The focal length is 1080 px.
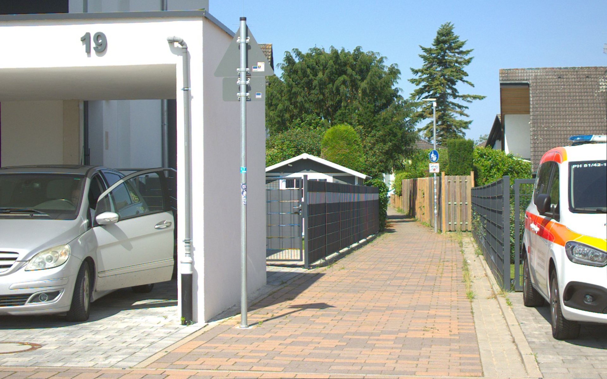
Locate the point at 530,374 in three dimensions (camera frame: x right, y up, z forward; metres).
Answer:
(1.70, -1.39, 8.02)

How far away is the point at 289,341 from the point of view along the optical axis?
9601mm

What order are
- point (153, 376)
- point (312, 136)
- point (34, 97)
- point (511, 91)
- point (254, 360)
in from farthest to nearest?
1. point (511, 91)
2. point (312, 136)
3. point (34, 97)
4. point (254, 360)
5. point (153, 376)

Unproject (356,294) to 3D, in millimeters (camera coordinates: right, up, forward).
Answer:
(706, -1400, 13997)

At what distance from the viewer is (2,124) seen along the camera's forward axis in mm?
15288

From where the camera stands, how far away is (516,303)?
12364 mm

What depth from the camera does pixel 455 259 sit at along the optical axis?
871 inches

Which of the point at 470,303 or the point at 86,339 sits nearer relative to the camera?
the point at 86,339

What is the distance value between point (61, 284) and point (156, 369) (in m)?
2.36

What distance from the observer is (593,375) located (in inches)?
306

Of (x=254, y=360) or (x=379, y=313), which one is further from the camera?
(x=379, y=313)

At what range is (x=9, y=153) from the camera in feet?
50.0

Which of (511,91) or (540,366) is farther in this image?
(511,91)

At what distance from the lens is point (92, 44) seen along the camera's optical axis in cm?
1078

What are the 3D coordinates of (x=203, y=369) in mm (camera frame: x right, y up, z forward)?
(-734, -1362, 8084)

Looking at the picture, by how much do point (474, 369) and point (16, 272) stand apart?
14.4 ft

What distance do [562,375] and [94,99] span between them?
8.71m

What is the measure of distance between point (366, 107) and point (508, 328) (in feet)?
117

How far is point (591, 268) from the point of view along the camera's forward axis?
883 cm

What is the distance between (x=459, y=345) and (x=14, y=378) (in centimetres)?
386

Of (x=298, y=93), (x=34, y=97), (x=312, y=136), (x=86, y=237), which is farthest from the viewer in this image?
(x=298, y=93)

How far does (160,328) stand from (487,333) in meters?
3.14

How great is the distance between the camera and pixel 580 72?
197 feet
